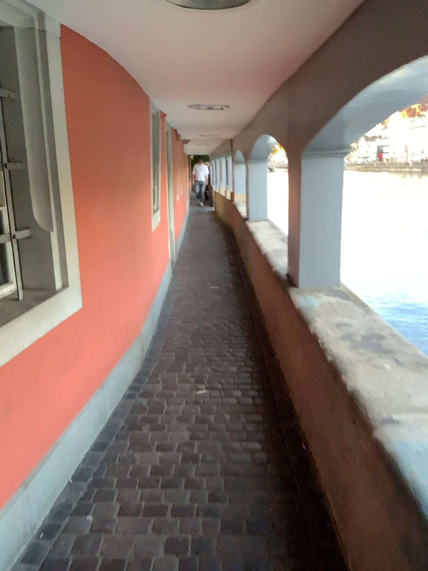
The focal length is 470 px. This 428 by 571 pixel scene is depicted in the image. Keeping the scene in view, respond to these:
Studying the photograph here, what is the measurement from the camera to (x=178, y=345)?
3.69m

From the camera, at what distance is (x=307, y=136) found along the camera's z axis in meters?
2.67

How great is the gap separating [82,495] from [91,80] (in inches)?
76.0

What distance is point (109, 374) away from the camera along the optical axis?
2703mm

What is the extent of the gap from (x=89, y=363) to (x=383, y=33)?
1912 mm

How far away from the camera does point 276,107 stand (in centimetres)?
324

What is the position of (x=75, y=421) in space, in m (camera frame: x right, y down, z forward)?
(-0.65, 0.67, 2.24)

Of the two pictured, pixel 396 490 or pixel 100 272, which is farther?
pixel 100 272

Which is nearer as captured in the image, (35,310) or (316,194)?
(35,310)

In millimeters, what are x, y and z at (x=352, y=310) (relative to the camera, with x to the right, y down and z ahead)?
(749, 166, 2547)

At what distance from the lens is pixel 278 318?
9.68ft

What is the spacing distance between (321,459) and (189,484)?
0.59 metres

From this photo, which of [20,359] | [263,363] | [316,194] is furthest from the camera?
[263,363]

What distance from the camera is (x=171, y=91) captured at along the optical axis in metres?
3.57

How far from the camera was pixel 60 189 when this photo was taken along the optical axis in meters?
2.01

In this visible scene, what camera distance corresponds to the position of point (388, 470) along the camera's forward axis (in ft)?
4.20

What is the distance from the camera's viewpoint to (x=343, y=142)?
268cm

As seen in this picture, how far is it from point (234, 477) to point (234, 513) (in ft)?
0.74

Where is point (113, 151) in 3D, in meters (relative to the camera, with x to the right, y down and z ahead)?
(-0.56, -0.72, 2.66)

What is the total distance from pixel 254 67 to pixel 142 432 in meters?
2.13

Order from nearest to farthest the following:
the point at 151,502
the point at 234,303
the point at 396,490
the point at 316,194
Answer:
the point at 396,490
the point at 151,502
the point at 316,194
the point at 234,303

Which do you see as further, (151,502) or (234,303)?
(234,303)

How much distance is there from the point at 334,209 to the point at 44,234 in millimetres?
1772
